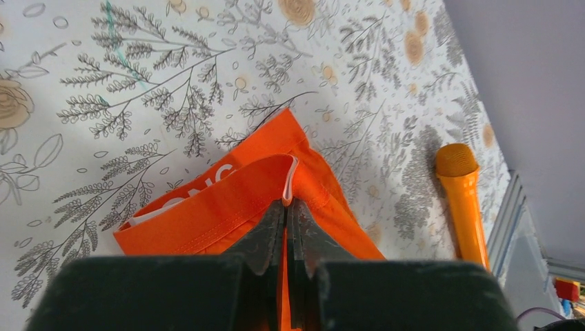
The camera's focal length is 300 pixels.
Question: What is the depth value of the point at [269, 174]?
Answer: Roughly 181 mm

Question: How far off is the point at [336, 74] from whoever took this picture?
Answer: Roughly 288 mm

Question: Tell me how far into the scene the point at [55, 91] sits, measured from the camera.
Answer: Roughly 161 mm

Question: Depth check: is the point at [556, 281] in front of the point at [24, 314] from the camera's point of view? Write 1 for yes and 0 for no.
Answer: 0

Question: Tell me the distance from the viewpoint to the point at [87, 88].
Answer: Roughly 170 mm

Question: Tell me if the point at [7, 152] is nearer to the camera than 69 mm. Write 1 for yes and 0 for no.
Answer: 0

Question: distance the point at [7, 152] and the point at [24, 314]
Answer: Roughly 84 mm

